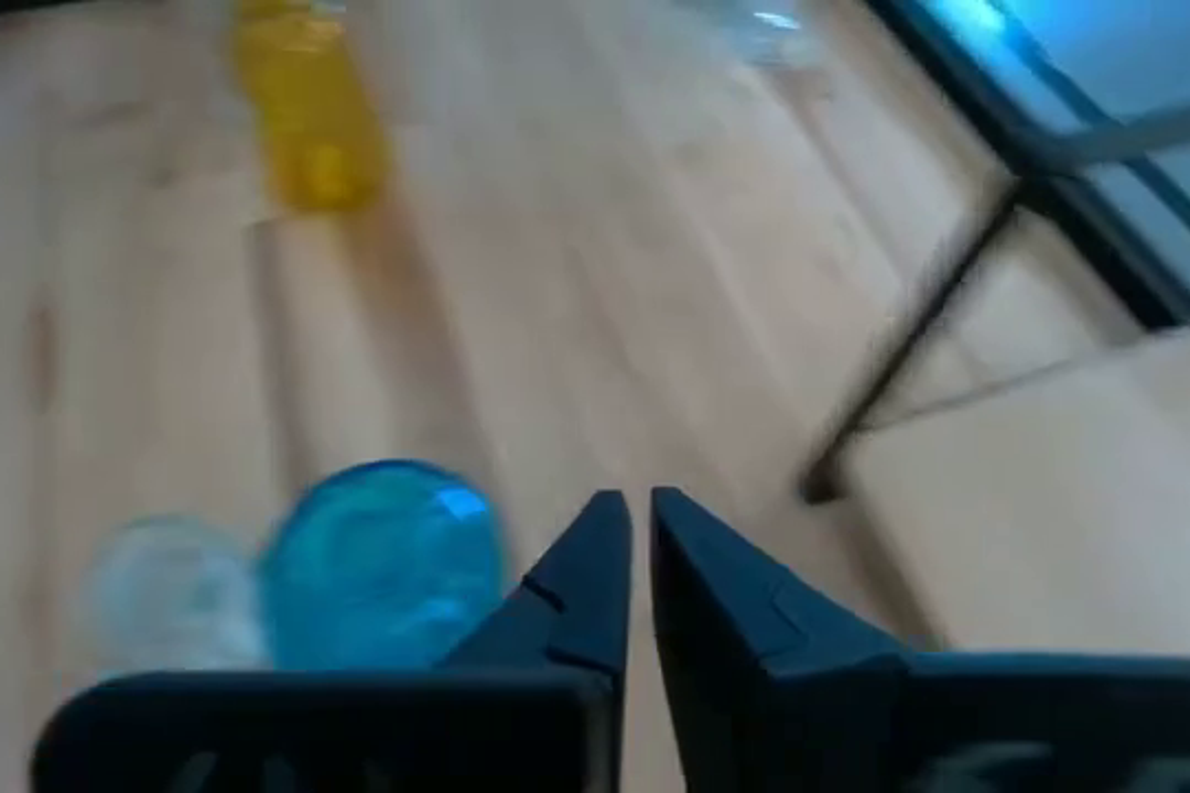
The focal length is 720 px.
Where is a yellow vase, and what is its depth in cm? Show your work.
Position in the image: (318, 122)
Edge pixels: (257, 115), (363, 85)
Size in the image = √((363 - 257)² + (115 - 85)²) = 110 px
Actual size ≈ 5.0 cm
Depth = focal length × actual size / size in the image = 720 × 5.0 / 110 = 32.7 cm
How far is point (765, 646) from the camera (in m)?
0.061
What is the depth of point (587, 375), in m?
0.327
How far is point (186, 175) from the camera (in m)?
0.380
